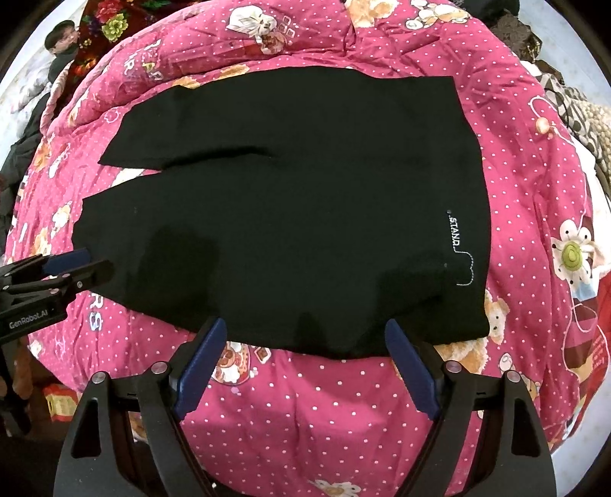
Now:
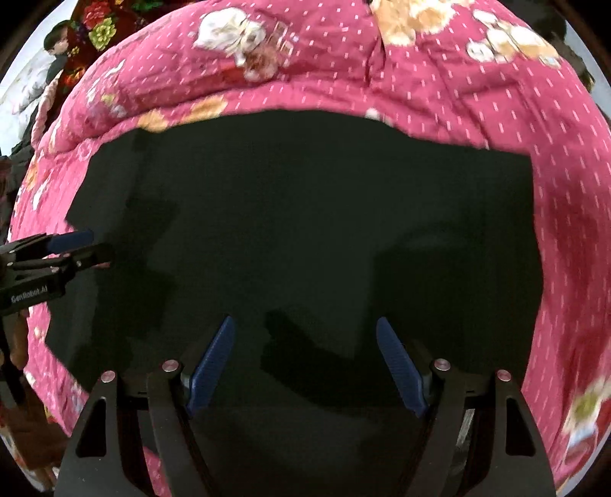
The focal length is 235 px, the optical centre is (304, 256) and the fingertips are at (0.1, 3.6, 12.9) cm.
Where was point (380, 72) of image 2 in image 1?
[352, 45]
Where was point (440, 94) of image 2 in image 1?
[392, 54]
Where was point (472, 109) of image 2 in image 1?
[412, 59]
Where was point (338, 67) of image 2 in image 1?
[325, 43]
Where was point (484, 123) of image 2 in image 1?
[421, 65]
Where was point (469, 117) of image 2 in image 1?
[411, 64]
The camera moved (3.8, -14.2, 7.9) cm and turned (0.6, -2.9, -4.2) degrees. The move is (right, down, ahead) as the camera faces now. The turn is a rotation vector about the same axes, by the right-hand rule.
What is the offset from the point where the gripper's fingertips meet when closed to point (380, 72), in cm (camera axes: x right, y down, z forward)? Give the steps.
Same point in image 1: (352, 45)
Lens distortion: too large to triangulate
Depth: about 18.8 cm
Right of the camera: about 8.3 cm
Down from the camera: about -20.1 cm
From the fingertips = (right, down, depth) - fingertips = (8.3, -20.1, 18.8) - (0.1, 3.6, 12.9) = (8.2, -23.7, 5.9) cm
Between the fingers? no
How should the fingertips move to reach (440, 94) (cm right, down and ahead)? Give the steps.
Same point in image 1: (392, 54)
Lens distortion: too large to triangulate
Depth: about 15.9 cm
Right of the camera: about 13.3 cm
Down from the camera: about -15.7 cm
From the fingertips = (right, down, depth) - fingertips = (13.3, -15.7, 15.9) - (0.1, 3.6, 12.9) = (13.2, -19.3, 3.0) cm
Between the fingers? no
